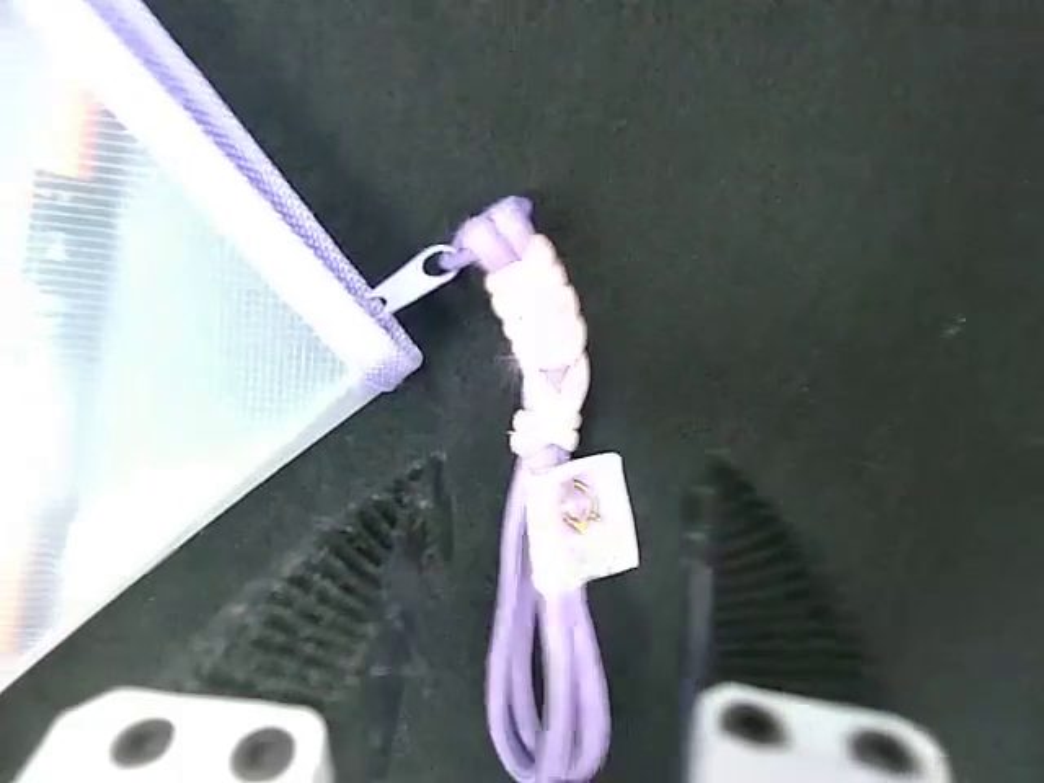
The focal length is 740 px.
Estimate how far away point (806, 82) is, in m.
0.174
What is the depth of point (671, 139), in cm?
17.5
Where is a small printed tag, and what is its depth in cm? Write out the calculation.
Position in the image: (578, 504)
Edges: (566, 464), (589, 579)
Apparent size = sqrt((589 - 566)^2 + (579 - 464)^2) = 117 px
True size ≈ 3.1 cm
Depth = focal length * true size / apparent size = 740 * 3.1 / 117 = 19.6 cm
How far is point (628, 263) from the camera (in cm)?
17.9
